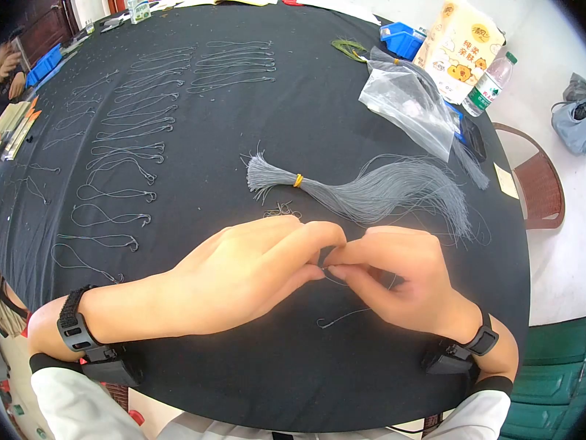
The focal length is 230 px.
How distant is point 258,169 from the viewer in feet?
0.743

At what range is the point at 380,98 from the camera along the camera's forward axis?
0.262 m

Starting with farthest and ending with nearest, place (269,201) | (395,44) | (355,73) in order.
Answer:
1. (395,44)
2. (355,73)
3. (269,201)

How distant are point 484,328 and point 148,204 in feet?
1.186

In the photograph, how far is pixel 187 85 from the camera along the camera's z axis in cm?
26.2

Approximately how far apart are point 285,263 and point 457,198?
0.300 metres

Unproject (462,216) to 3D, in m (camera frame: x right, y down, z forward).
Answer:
(0.249, -0.008, 0.263)

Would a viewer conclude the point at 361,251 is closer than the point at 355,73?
Yes

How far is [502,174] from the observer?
1.056ft

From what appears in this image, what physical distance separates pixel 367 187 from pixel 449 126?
0.204 meters

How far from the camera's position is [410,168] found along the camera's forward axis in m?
0.271

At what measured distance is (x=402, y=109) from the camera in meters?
0.264

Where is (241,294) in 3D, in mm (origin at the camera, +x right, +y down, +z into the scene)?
(-25, 37, 104)

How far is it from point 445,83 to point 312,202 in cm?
43.6

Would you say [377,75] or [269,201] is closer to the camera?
[269,201]

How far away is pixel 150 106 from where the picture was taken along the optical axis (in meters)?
0.241

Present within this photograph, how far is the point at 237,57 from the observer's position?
302 millimetres

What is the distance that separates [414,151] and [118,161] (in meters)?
0.400

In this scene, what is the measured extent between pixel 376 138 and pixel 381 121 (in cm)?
4.1

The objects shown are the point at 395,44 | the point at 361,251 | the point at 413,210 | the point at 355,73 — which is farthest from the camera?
the point at 395,44

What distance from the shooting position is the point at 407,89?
0.265m

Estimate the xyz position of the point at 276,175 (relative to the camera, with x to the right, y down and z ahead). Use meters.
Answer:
(-0.016, -0.045, 0.225)
